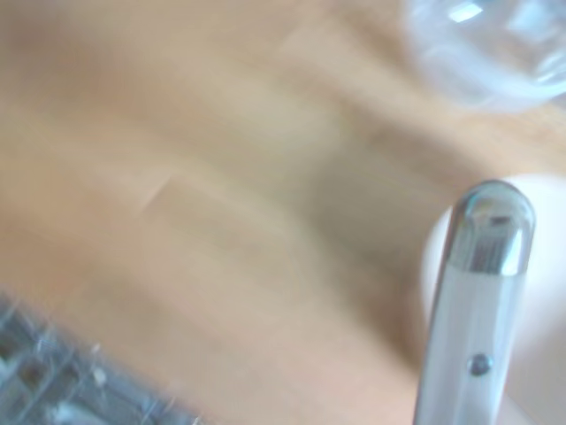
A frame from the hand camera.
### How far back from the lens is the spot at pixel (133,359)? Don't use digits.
Thirty-one centimetres

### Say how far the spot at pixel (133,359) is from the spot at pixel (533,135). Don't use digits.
Thirty-nine centimetres

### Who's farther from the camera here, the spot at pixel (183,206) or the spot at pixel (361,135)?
The spot at pixel (361,135)

